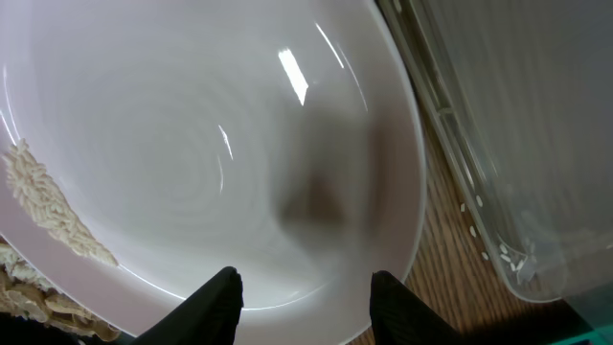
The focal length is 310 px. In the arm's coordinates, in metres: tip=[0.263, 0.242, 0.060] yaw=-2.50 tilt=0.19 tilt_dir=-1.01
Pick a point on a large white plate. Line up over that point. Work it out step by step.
Large white plate: at (184, 104)
Where the gripper would land: (303, 211)
Error right in the picture ~ -0.054 m
Error up in the picture ~ 0.050 m
Picture right, in the arm's axes = (cos(yaw), sin(yaw)) = (cos(-2.50), sin(-2.50)) = (-0.801, -0.598)
Picture up, in the arm's axes = (-sin(yaw), cos(yaw)) = (0.598, -0.801)
Move = error right * picture right + error up * picture up = -0.054 * (-0.801, -0.598) + 0.050 * (0.598, -0.801) = (0.073, -0.008) m
New position = tip + move = (0.263, 0.242) + (0.073, -0.008) = (0.336, 0.234) m
Distance to move = sqrt(0.073**2 + (-0.008)**2) = 0.073 m
Already lined up (within 0.02 m)? 0.073 >= 0.02, so no
